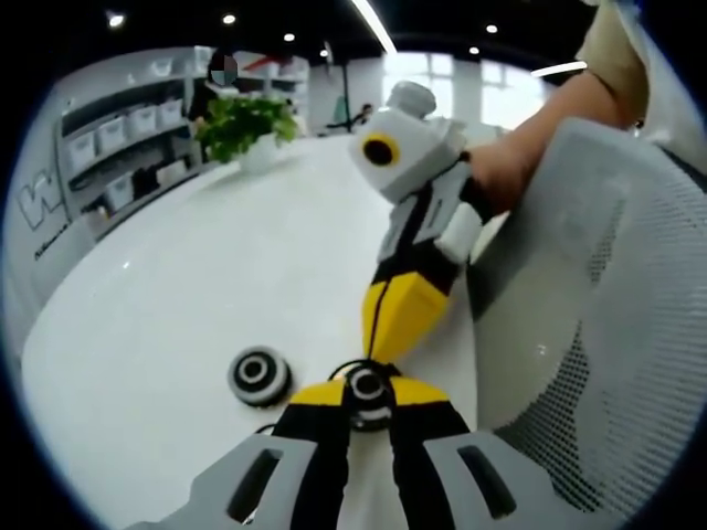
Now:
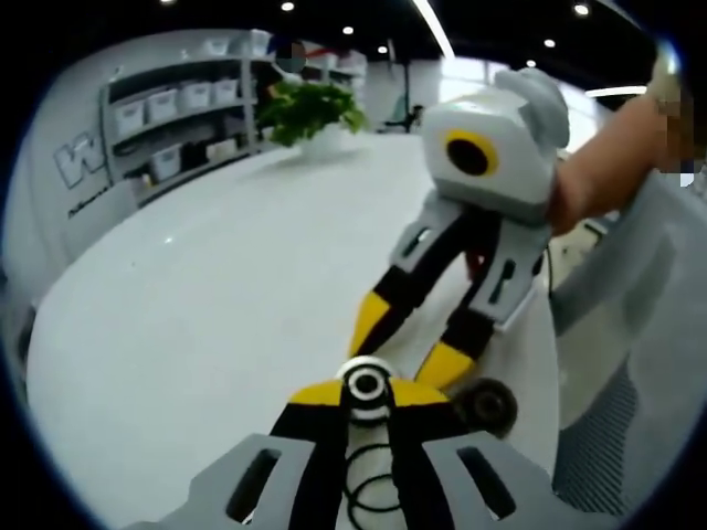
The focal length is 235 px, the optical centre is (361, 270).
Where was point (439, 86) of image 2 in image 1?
[382, 83]
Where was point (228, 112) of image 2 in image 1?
[174, 133]
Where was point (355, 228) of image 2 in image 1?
[275, 233]
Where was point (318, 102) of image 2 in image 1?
[249, 116]
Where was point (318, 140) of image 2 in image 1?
[253, 153]
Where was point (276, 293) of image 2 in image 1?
[204, 300]
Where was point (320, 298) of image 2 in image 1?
[238, 300]
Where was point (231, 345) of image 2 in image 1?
[170, 349]
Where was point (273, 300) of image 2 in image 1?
[201, 307]
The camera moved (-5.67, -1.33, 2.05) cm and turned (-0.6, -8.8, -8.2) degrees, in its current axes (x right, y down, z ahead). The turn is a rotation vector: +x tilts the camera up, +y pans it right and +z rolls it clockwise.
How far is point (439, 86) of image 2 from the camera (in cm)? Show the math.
Match in image 1: (382, 83)
Lens distortion: too large to triangulate
Depth by eye ~ 314.2 cm
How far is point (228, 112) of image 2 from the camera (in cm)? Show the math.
Match in image 1: (174, 133)
Lens distortion: too large to triangulate
Depth by eye ~ 184.7 cm
